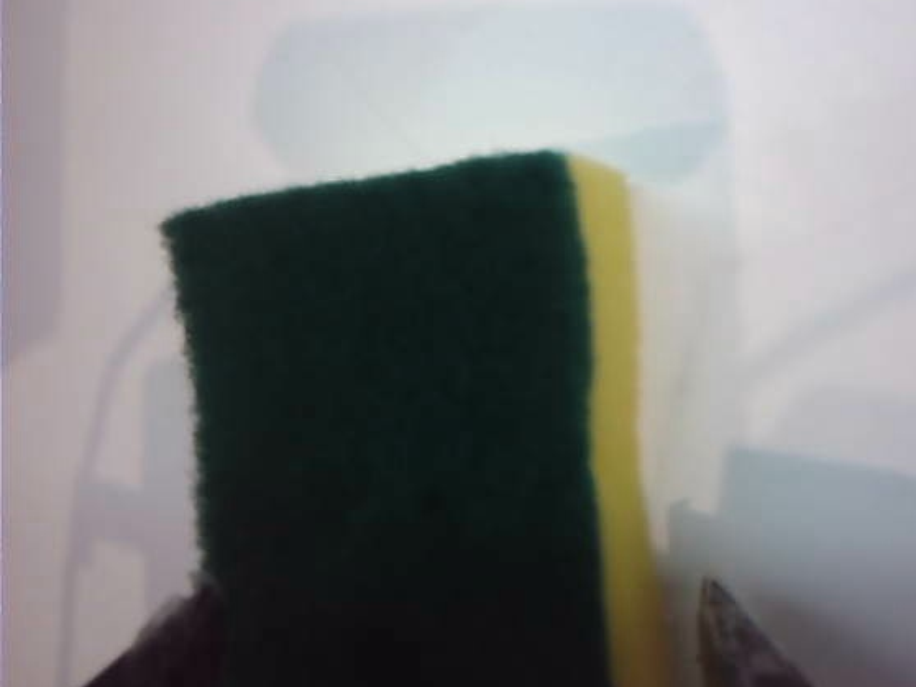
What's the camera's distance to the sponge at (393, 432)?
11.5 centimetres.

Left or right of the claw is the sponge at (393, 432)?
Left.

